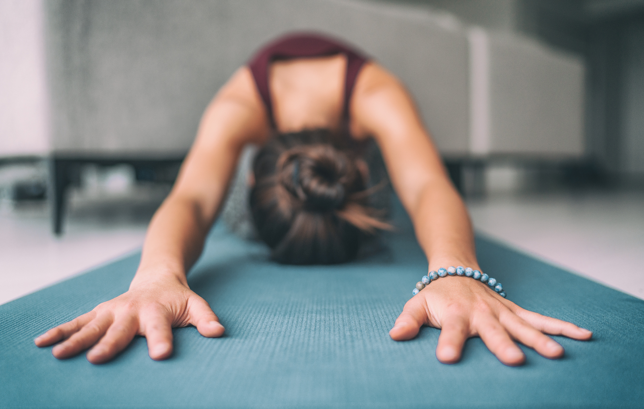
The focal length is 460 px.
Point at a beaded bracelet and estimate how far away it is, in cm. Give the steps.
Location: (459, 273)
Edges: (422, 277), (500, 283)
Size in pixels = √((500 - 422)² + (283 - 277)²) = 78 px
Real size ≈ 6.7 cm
Depth = focal length × real size / size in pixels = 460 × 6.7 / 78 = 39.5 cm
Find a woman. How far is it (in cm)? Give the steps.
Location: (310, 208)
Edges: (159, 208), (464, 208)
Size in pixels = 464 - 159 = 305 px
Real size ≈ 37.7 cm
Depth = focal length × real size / size in pixels = 460 × 37.7 / 305 = 56.9 cm
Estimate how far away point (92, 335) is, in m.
0.34
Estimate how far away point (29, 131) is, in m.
0.80
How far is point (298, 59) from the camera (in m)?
0.76
